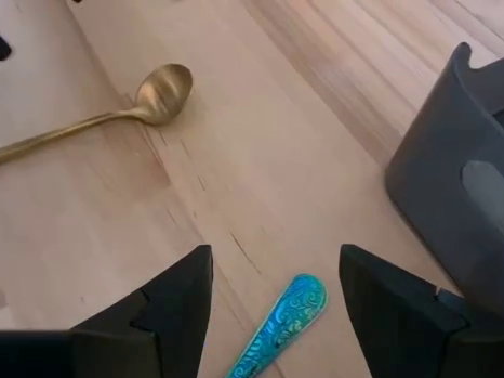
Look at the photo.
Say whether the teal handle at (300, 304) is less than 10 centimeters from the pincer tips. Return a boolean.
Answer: True
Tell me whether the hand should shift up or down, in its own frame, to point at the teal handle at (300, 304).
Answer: down
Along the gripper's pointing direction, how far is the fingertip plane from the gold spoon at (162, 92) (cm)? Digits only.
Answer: 11.9
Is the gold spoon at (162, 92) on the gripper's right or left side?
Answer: left
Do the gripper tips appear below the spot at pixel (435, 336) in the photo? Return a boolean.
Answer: False
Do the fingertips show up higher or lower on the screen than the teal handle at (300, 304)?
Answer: Higher
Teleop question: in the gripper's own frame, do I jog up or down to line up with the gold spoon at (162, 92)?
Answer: up
